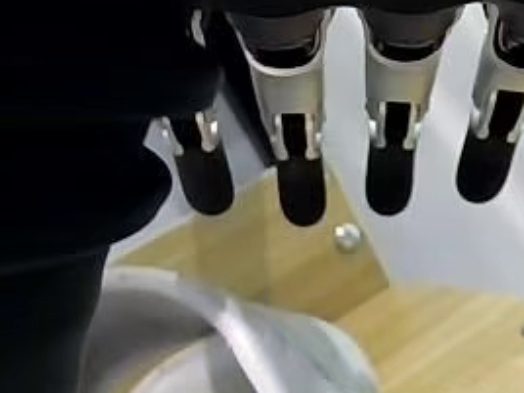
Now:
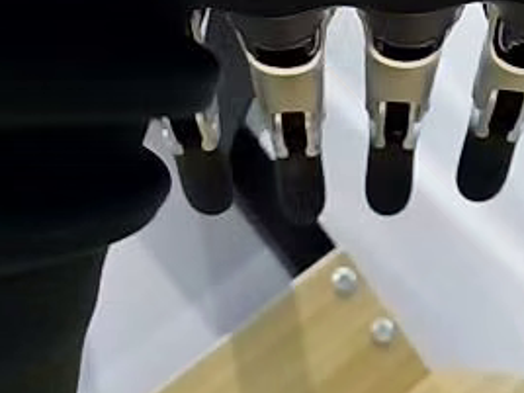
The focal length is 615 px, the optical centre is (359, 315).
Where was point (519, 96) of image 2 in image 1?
on the gripper
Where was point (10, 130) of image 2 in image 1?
on the gripper
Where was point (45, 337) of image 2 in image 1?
on the gripper
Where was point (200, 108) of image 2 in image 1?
on the gripper
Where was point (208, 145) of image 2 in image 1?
on the gripper
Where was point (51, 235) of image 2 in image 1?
on the gripper
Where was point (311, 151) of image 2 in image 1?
on the gripper
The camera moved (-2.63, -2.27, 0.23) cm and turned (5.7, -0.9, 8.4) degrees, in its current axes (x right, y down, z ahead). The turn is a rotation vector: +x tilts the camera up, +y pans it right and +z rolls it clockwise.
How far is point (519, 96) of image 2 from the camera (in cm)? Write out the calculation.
Match in image 1: it moves with the camera, so can't triangulate
Depth ~ 13.7 cm
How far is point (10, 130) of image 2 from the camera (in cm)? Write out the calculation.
Match in image 1: it moves with the camera, so can't triangulate
Depth ~ 5.2 cm
